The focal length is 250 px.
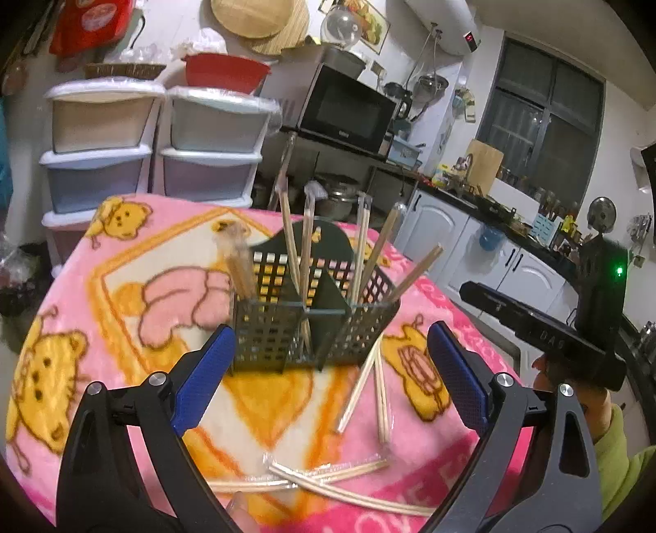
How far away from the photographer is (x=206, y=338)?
274mm

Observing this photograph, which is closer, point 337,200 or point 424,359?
point 424,359

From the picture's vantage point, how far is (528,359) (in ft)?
3.75

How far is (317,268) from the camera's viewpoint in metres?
0.30

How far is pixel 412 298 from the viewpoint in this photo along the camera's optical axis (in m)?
0.53

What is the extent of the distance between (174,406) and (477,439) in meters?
0.37

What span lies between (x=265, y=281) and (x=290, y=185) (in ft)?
3.16

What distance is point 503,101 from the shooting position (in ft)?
5.29

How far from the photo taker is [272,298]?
0.30m

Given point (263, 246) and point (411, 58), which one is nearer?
point (263, 246)

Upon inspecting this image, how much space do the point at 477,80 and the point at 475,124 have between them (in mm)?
467

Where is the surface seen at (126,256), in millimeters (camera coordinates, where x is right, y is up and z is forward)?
(-341, 9, 331)

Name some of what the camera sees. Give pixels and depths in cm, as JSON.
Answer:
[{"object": "pink bear blanket", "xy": [123, 312], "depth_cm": 24.6}, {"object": "dark green perforated caddy", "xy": [283, 336], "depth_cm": 24.4}]

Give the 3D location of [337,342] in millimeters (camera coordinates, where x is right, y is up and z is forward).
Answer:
(12, -93, 280)

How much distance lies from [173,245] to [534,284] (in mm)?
1836

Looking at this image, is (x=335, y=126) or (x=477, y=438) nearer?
(x=477, y=438)

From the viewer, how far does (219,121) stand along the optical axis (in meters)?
0.57

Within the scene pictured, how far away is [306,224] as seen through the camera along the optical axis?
0.636 feet
